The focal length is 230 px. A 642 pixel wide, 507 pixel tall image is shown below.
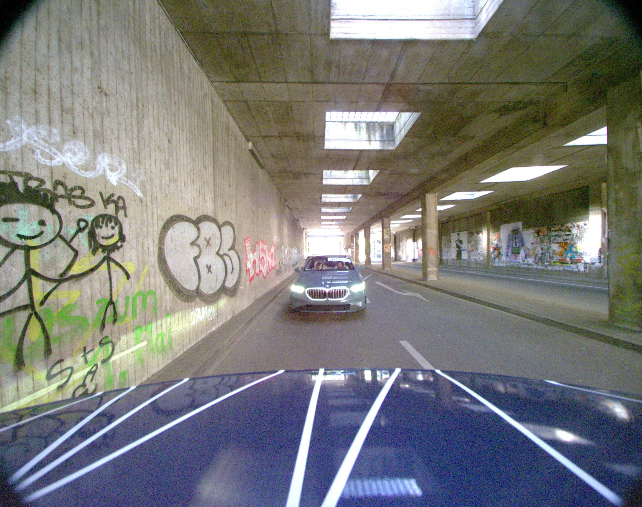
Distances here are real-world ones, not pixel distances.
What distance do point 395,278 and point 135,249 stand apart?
12402mm

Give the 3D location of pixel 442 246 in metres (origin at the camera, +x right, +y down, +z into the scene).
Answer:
(13.19, -1.05, 24.65)

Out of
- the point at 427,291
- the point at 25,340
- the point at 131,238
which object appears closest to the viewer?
the point at 25,340

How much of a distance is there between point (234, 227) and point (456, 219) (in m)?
22.2

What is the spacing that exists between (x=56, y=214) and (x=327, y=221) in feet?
71.4

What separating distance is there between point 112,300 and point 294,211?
1583 cm

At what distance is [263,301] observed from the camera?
778 cm

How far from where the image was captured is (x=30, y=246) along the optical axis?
167 centimetres

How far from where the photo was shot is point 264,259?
864cm

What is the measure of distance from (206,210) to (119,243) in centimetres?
203

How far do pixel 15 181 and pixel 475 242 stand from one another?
2362 cm

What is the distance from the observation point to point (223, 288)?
4.88 m

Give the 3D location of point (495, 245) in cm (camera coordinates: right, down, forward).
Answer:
(1319, -79, 1711)

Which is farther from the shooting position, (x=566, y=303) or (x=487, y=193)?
(x=487, y=193)

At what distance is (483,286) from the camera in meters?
10.1

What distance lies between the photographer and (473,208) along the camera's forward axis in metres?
18.1

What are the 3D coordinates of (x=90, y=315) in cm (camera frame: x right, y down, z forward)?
(-215, 55, 209)

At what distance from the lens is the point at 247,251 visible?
21.9ft

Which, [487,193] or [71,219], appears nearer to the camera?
[71,219]

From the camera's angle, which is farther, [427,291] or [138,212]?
[427,291]

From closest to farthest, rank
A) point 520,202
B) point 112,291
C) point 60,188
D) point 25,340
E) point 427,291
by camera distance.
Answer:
point 25,340, point 60,188, point 112,291, point 427,291, point 520,202

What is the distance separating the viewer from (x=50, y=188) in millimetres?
1801

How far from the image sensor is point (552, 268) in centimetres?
1300
